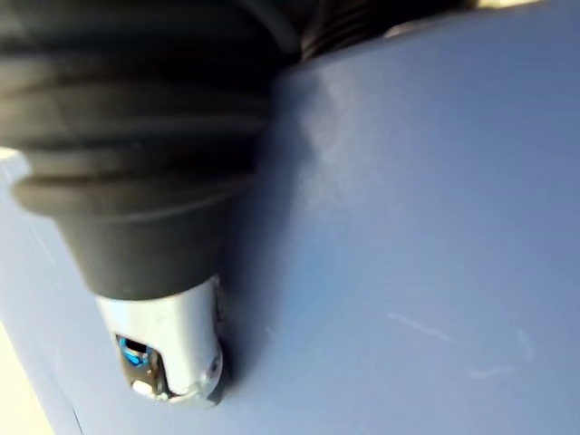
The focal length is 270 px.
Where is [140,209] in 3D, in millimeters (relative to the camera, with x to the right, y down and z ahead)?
(-57, -7, 110)

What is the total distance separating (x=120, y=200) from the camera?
0.358 feet

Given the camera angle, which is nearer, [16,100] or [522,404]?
[16,100]

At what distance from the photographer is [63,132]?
101 mm

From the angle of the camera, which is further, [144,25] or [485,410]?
[485,410]

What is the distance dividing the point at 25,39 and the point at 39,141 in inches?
1.36

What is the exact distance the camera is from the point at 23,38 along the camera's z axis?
0.285 feet

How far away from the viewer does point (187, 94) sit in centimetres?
10.0

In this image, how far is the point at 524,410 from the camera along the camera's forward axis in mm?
122

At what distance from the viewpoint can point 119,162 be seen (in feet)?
0.345

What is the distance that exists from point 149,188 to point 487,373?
6.68 inches

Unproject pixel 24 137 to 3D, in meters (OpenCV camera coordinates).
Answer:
(-0.098, -0.034, 0.103)

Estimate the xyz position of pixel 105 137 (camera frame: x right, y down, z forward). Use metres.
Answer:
(-0.064, -0.033, 0.101)

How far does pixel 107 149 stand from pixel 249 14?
75 millimetres

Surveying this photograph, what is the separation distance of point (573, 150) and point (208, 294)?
0.161m

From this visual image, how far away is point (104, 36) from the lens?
0.086 meters

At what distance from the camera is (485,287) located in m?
0.117

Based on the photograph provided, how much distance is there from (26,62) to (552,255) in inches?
7.92

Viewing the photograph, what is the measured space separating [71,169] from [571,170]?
0.186 m

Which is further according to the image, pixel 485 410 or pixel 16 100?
pixel 485 410

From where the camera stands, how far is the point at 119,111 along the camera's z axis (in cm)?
9.7
